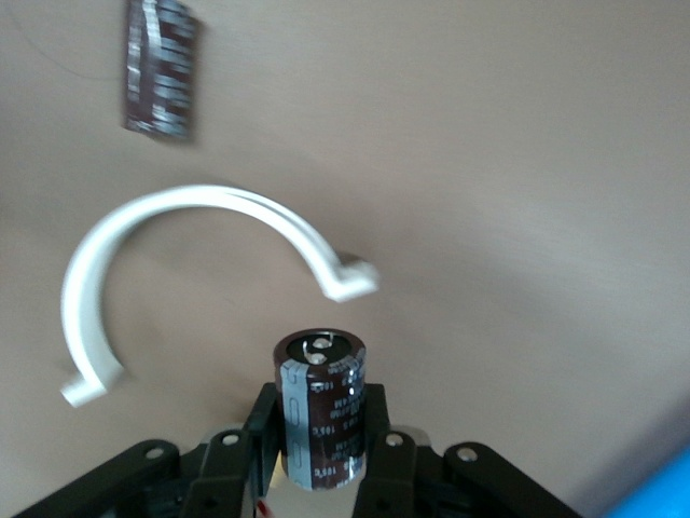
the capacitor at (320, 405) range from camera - 12.7 centimeters
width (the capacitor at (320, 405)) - 2.6 centimeters
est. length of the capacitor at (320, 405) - 5.2 centimeters
